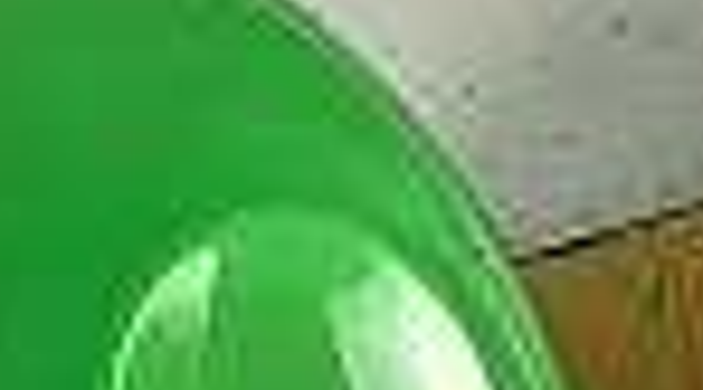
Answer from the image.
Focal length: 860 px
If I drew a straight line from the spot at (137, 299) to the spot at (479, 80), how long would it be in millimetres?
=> about 133 mm
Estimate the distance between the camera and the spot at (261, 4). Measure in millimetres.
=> about 120 mm
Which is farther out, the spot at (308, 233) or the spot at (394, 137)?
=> the spot at (308, 233)
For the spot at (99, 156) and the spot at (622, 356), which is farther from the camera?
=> the spot at (622, 356)
